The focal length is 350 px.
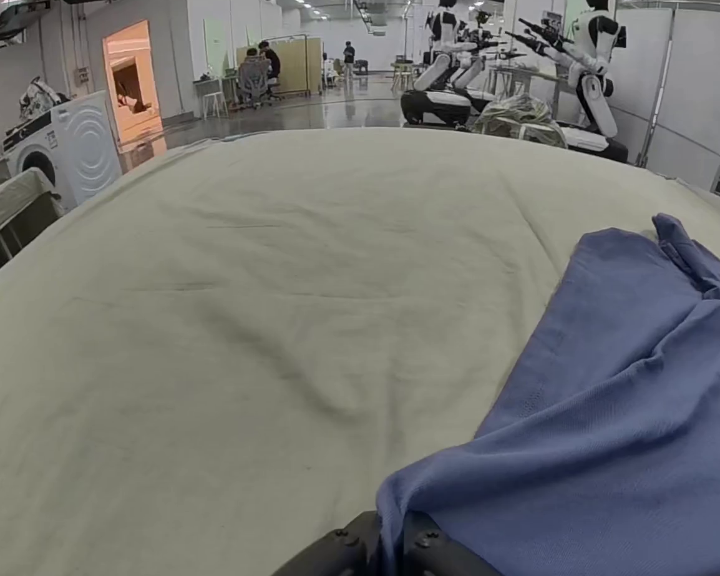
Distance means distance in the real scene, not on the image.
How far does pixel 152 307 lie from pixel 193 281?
0.044 m

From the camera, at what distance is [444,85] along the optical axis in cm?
360.4

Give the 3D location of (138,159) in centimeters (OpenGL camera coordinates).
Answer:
(-281.5, 177.0, -390.0)

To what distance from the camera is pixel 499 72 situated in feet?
12.942

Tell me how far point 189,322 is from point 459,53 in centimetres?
405.2

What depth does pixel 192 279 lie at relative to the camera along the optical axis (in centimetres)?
30.7

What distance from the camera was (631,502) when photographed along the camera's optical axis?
0.122 metres

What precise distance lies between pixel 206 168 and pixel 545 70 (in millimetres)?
3640

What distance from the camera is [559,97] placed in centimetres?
381.5

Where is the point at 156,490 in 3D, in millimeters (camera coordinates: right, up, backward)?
(-110, -98, -145)

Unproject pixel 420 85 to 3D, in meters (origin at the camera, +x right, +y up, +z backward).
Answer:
(0.579, 2.214, -3.452)

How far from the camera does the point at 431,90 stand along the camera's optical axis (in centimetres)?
348.7

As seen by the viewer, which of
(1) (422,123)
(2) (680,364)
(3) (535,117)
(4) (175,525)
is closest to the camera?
(4) (175,525)

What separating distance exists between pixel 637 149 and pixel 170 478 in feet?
13.559

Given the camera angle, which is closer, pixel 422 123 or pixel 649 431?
pixel 649 431

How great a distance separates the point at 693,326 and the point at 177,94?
7.830 m

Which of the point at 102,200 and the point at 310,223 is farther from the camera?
the point at 102,200

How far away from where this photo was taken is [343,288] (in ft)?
0.910

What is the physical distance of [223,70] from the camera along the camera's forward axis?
238.69 inches

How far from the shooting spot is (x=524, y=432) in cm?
15.6

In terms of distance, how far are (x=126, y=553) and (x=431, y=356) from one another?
0.679 ft

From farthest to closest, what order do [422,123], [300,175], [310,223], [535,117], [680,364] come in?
[422,123]
[535,117]
[300,175]
[310,223]
[680,364]

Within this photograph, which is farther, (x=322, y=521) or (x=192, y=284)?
(x=192, y=284)
